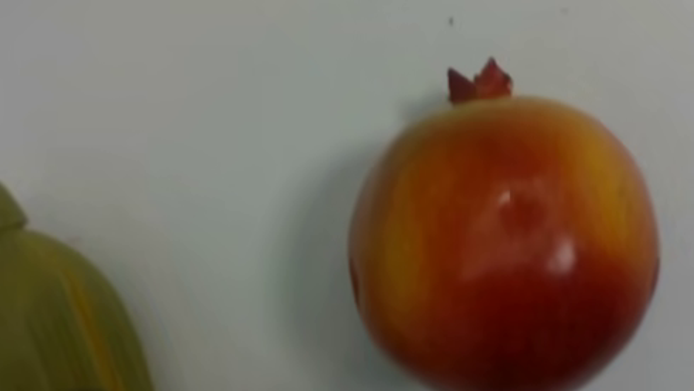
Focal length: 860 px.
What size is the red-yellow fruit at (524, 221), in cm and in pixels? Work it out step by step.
Real size ≈ 7.3 cm
Edges: (415, 376), (596, 119)
Apparent size = sqrt((596 - 415)^2 + (376 - 119)^2) = 314 px
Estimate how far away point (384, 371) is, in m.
0.260
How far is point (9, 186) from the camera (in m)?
0.256
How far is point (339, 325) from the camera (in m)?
0.258
